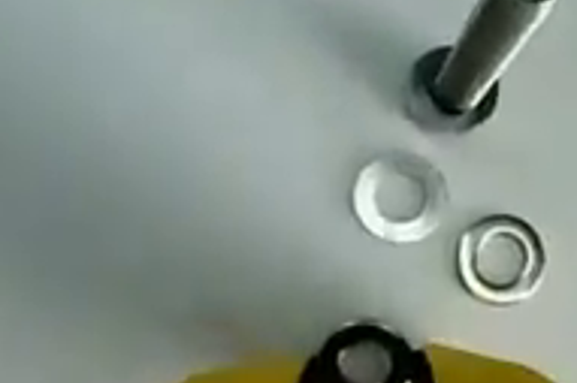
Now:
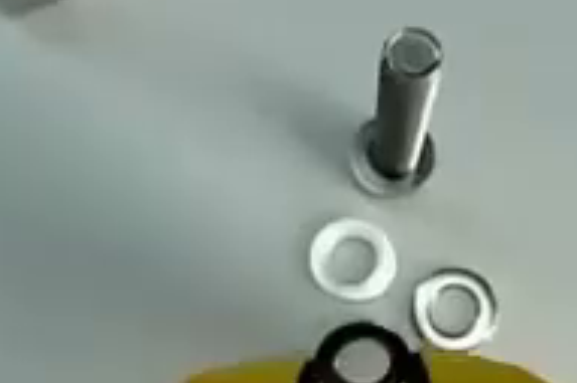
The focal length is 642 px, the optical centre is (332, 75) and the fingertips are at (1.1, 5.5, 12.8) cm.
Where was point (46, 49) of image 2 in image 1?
out of view
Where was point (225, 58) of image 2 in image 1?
out of view
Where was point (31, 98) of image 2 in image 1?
out of view
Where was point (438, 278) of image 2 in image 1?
[487, 226]
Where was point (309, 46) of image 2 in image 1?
out of view
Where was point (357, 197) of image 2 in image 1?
[411, 132]
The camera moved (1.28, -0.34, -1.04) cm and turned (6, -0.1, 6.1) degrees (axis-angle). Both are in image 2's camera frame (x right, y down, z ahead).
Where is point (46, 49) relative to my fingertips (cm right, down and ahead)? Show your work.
Match in image 1: out of view, so can't triangulate
Depth ≈ 16.4 cm
Right of the camera ≈ -7.9 cm
Down from the camera ≈ -0.7 cm
From the fingertips = (right, down, depth) - fingertips = (-7.9, -0.7, 16.4) - (1.1, 5.5, 12.8) = (-9.0, -6.2, 3.6) cm
If I closed now, would that point be between the fingertips? no
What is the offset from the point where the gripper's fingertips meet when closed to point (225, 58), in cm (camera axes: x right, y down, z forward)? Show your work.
Match in image 1: out of view, so can't triangulate
Depth ≈ 16.1 cm
Right of the camera = (x - centre x) · depth / focal length = (225 - 332) · 16.1 / 642 = -2.7 cm
Down from the camera = (y - centre y) · depth / focal length = (58 - 75) · 16.1 / 642 = -0.4 cm
From the fingertips = (right, down, depth) - fingertips = (-2.7, -0.4, 16.1) - (1.1, 5.5, 12.8) = (-3.8, -5.9, 3.3) cm
If I closed now, would that point be between the fingertips? no
